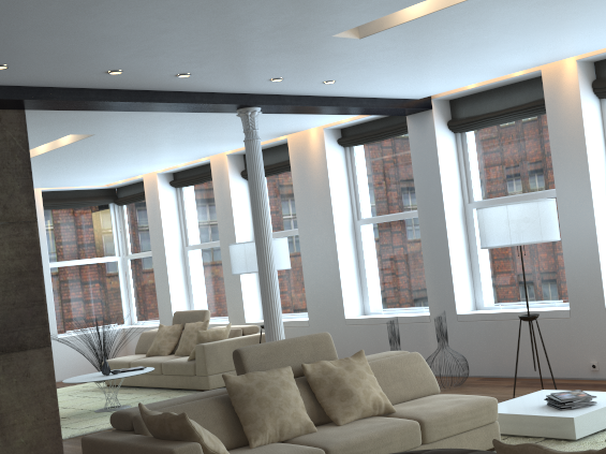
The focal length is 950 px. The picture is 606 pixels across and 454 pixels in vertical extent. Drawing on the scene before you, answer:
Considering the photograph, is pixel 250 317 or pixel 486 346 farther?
pixel 250 317

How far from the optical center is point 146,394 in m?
11.8

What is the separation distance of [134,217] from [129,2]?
10.7 meters

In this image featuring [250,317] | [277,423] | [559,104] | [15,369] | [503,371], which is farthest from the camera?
[250,317]

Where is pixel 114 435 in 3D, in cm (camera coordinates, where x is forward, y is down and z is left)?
(543, 118, 107)

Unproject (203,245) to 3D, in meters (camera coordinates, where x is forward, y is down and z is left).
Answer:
(14.32, 0.27, 1.49)

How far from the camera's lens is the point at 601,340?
8.80 meters

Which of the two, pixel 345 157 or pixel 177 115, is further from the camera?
pixel 345 157

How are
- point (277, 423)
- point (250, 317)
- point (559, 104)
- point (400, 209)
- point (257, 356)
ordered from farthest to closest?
point (250, 317)
point (400, 209)
point (559, 104)
point (257, 356)
point (277, 423)

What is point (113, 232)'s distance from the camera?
1611 cm

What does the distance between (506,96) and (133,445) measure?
6147 millimetres

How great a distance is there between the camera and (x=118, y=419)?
5561 mm

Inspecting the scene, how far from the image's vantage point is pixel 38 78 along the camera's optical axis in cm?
708

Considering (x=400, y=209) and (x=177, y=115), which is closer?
(x=177, y=115)

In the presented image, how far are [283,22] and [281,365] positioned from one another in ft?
7.29

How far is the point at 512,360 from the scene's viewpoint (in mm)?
9611

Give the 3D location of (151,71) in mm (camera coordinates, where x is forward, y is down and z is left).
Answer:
(7256, -1174, 1140)

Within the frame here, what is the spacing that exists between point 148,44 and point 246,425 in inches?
103

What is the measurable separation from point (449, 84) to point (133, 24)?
14.1 feet

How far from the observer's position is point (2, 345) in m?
7.41

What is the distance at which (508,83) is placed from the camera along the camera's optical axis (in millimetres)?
9688

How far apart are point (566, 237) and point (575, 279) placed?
407 millimetres

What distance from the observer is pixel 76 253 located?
617 inches
